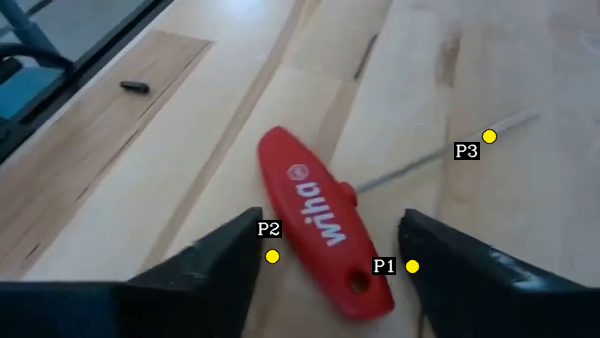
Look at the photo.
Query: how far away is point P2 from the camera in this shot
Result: 9.4 cm
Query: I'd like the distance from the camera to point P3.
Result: 11.1 cm
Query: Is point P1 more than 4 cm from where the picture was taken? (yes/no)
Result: Yes
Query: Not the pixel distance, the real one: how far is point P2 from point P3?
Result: 9.0 cm
